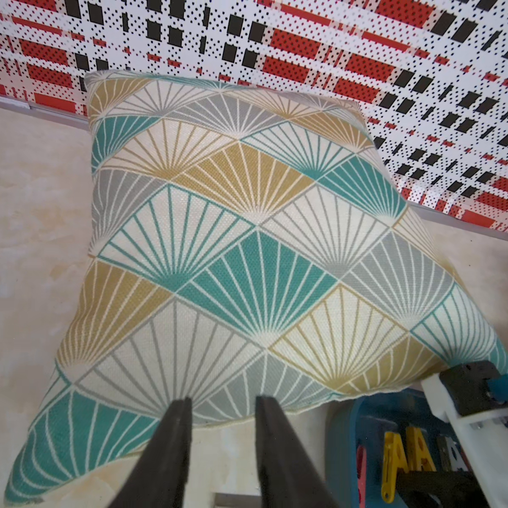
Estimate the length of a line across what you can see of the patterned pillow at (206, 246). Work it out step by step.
Physical size ≈ 31.9 cm
Edges: (159, 76), (252, 412)
Size in pixels = √((252 - 159)² + (412 - 76)²) = 349 px
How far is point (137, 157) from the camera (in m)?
0.238
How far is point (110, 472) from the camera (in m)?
0.250
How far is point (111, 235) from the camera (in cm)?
21.4
